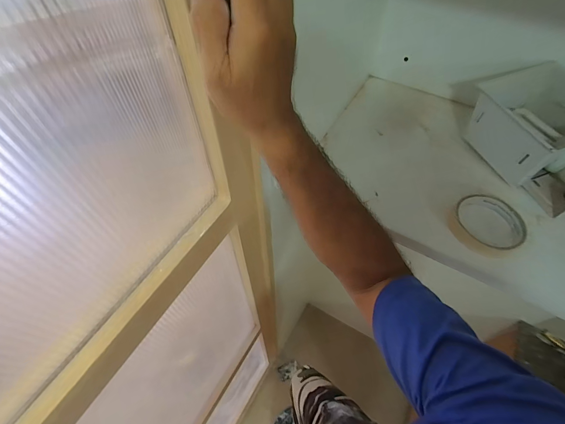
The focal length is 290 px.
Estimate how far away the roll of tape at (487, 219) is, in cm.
38.5
